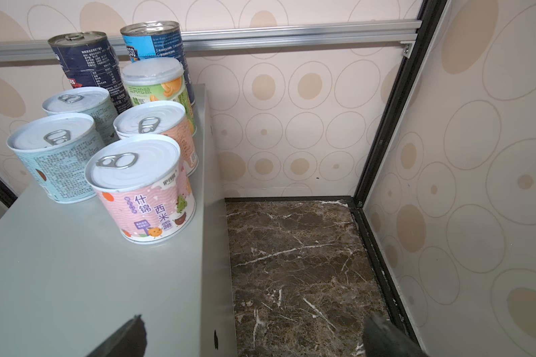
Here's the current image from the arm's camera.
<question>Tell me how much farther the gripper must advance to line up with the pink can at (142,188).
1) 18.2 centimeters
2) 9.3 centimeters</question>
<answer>2)</answer>
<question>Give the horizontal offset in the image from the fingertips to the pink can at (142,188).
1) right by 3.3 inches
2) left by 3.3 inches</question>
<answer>2)</answer>
